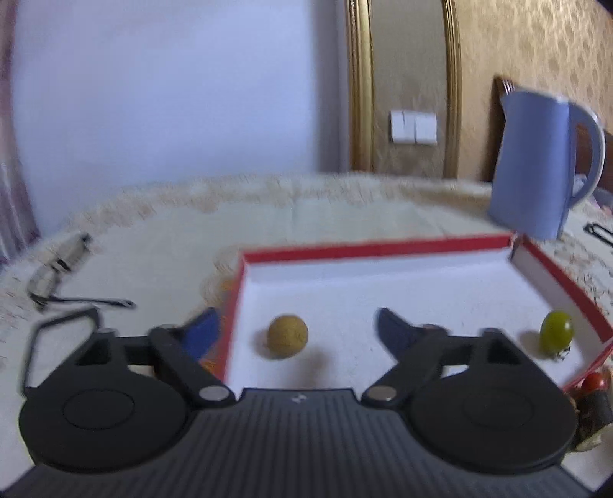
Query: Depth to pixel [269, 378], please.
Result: 17.0 centimetres.
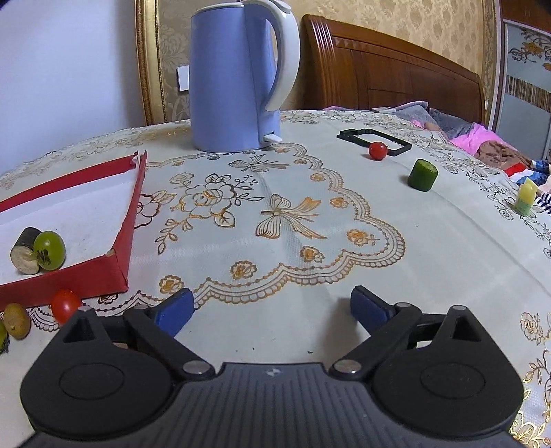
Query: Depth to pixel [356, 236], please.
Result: 20.2 centimetres.
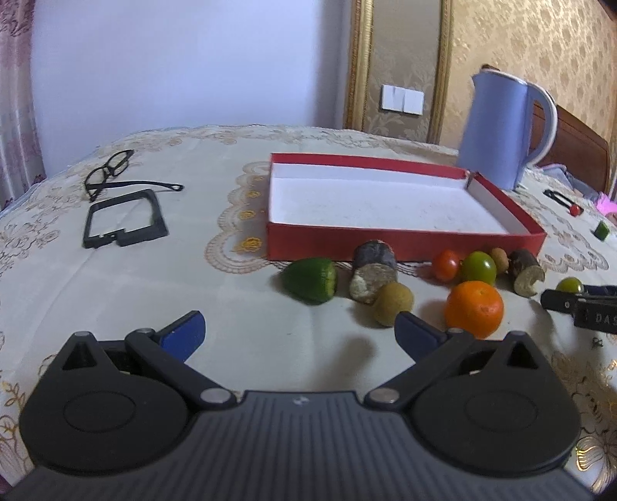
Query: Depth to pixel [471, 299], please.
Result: 15.6 centimetres.
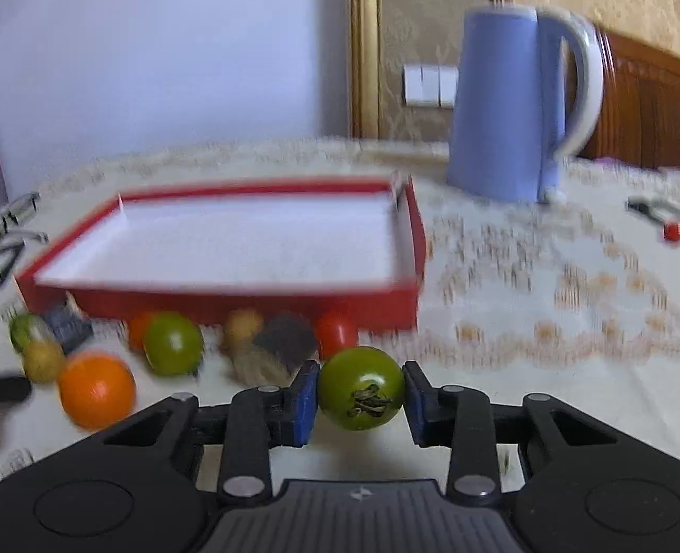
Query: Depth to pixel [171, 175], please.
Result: 55.6 centimetres.
